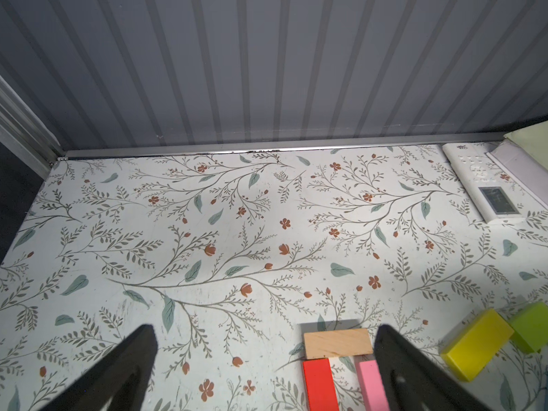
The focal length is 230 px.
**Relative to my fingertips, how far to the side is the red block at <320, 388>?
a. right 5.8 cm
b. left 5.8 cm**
a. right 5.8 cm

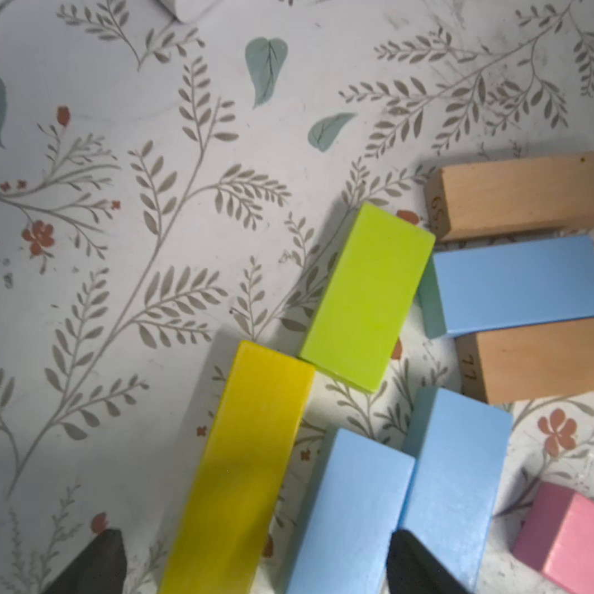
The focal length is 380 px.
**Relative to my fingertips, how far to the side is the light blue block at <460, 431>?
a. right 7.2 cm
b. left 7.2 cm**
a. right 7.2 cm

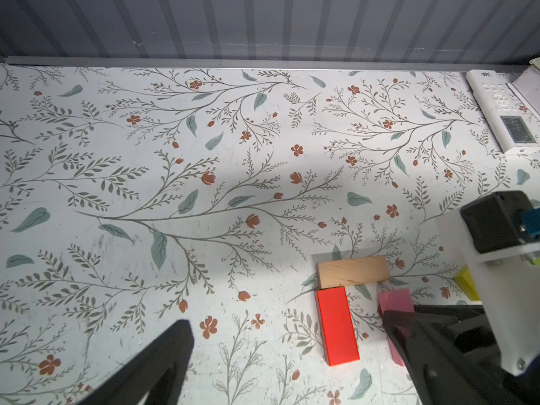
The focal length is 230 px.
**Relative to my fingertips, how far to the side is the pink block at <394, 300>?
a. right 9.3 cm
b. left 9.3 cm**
a. right 9.3 cm

